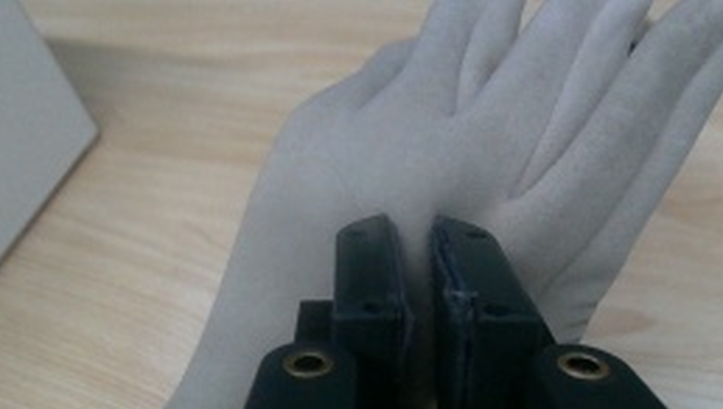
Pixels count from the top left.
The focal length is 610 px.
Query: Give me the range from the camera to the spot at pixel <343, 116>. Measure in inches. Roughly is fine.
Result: 5
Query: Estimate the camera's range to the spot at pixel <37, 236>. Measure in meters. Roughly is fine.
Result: 0.27
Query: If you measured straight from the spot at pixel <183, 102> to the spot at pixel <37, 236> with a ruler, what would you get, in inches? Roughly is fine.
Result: 4
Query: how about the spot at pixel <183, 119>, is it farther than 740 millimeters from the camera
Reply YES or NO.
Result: NO
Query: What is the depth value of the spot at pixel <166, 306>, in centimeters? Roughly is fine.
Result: 24
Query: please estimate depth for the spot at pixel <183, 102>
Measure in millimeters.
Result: 324
